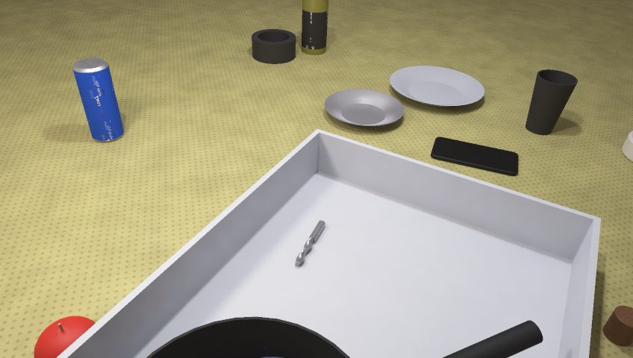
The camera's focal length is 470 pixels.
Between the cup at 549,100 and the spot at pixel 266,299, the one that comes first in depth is the spot at pixel 266,299.
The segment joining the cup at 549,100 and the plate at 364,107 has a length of 336 mm.
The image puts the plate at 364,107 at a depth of 940 mm.
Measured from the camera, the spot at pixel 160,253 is 600 mm away.
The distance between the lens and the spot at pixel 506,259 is 613 mm.
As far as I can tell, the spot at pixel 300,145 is 684 mm from the camera.
